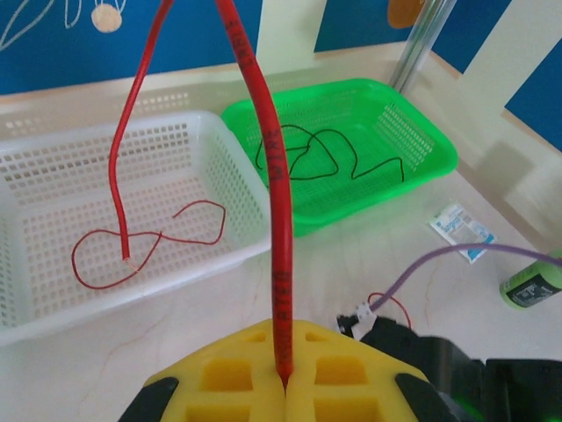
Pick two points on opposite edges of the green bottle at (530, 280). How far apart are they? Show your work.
True size ≈ 4.8 cm
Endpoints: (525, 269), (541, 300)
Apparent size = √((541 − 525)² + (300 − 269)²) = 35 px
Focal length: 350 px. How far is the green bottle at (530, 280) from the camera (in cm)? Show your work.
Depth = focal length × true size ÷ apparent size = 350 × 4.8 ÷ 35 = 48.0 cm
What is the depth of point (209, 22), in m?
0.51
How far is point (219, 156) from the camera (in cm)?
52.3
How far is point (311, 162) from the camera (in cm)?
65.0
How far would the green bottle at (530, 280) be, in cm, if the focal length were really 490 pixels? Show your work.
Depth = focal length × true size ÷ apparent size = 490 × 4.8 ÷ 35 = 67.2 cm
